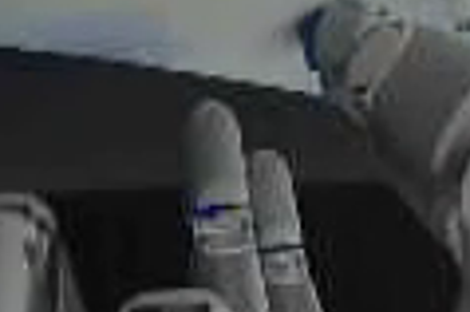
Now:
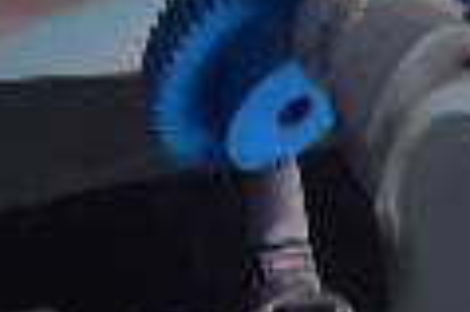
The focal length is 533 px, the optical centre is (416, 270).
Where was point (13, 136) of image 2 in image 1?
[32, 115]
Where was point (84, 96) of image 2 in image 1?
[123, 85]
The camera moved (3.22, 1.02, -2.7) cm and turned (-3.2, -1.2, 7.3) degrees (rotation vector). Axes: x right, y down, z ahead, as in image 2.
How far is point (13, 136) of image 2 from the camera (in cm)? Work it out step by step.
Match in image 1: (32, 115)
Lens distortion: too large to triangulate
Estimated depth: about 18.1 cm
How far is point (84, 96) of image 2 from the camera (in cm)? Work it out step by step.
Match in image 1: (123, 85)
Lens distortion: too large to triangulate
Estimated depth: about 19.0 cm
